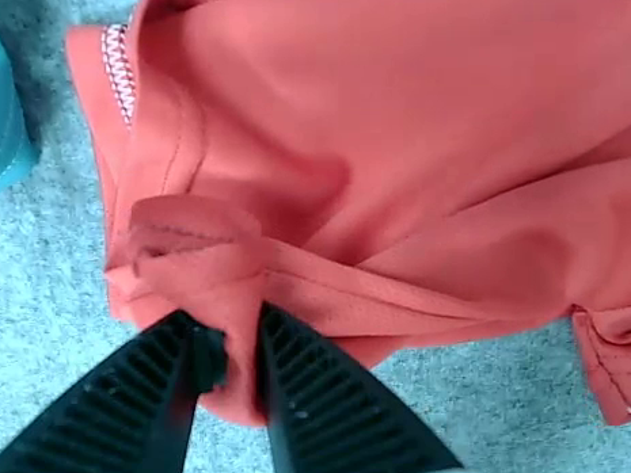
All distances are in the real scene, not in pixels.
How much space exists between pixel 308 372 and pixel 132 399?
0.03 meters

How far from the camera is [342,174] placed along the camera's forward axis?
16.2 cm

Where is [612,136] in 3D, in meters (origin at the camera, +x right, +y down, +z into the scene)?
(0.077, -0.026, 0.169)

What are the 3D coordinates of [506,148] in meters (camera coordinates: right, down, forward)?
(0.049, -0.023, 0.165)

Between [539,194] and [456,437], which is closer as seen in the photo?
[539,194]

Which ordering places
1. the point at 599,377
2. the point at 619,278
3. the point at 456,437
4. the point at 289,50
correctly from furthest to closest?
the point at 456,437
the point at 599,377
the point at 619,278
the point at 289,50

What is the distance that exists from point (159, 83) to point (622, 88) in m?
0.11

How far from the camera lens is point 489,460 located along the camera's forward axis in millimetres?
256

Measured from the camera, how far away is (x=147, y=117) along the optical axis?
0.468ft

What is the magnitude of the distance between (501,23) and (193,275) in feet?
0.31

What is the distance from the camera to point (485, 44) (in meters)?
0.15

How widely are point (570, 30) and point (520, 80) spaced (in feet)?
0.05

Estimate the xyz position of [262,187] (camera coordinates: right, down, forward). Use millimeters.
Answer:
(-13, -12, 157)

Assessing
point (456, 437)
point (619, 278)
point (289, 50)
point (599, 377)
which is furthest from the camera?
point (456, 437)

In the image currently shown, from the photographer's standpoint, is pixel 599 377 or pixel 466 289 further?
pixel 599 377

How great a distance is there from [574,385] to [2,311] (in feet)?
0.67

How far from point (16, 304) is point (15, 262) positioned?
0.055 feet

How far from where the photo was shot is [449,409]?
0.24 meters

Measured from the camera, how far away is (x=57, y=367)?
0.21m

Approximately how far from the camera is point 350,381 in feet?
0.34

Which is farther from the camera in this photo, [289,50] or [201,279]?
[289,50]

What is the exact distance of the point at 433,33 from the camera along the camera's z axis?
151 mm

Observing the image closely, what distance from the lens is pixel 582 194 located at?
171 millimetres
